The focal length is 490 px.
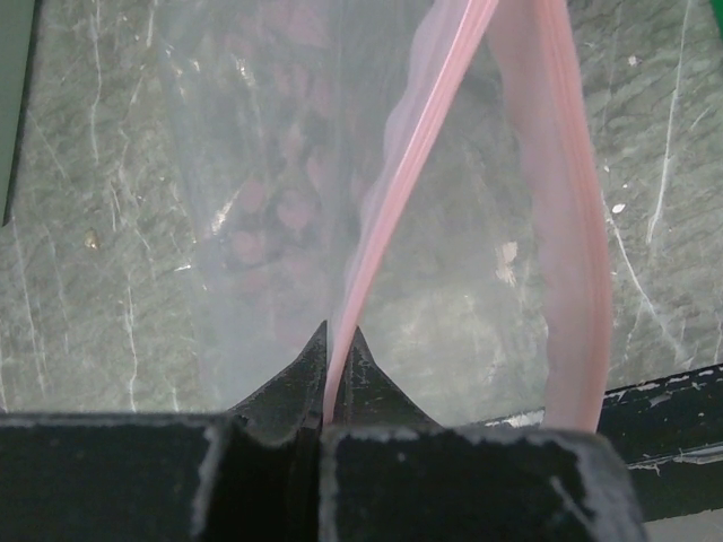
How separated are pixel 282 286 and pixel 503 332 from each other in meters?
0.18

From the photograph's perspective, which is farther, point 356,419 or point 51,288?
point 51,288

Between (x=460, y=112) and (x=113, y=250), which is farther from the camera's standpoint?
(x=113, y=250)

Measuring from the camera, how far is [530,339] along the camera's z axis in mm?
370

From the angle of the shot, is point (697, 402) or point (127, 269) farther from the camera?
point (127, 269)

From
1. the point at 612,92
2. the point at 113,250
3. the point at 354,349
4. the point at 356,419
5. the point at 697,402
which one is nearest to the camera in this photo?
the point at 356,419

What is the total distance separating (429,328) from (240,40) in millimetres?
256

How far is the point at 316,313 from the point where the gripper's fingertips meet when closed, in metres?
0.25

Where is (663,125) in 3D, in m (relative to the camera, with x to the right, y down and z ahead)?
(0.198, -0.095, 0.317)

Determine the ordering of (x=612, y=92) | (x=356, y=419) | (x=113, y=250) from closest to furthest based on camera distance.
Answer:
(x=356, y=419)
(x=612, y=92)
(x=113, y=250)

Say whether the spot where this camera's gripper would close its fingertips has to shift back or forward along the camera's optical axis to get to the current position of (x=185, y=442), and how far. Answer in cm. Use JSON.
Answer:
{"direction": "back", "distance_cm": 11.6}

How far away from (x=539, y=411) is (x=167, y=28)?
1.335 feet

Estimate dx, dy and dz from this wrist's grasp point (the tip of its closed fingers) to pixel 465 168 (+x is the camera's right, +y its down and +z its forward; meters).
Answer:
(0.080, -0.091, 0.198)

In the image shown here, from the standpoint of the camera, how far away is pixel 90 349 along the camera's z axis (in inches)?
17.54

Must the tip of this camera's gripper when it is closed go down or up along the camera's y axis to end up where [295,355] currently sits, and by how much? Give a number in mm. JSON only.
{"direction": "down", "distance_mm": 52}

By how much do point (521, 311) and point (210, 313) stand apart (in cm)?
25.2

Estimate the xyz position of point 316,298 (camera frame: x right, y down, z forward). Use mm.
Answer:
(-36, 22, 392)

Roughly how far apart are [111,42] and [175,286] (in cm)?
19.5

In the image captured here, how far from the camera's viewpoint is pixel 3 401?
48.2 cm

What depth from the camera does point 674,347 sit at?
13.86 inches

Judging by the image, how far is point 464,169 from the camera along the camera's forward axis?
1.137 ft

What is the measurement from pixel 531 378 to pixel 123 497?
0.38 m

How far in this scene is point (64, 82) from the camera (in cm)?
38.4

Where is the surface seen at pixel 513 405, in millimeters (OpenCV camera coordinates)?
(121, 107, 386)

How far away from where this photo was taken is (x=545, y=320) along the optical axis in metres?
0.36

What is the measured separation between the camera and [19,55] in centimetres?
36.6

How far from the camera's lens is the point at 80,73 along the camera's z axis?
1.246 feet
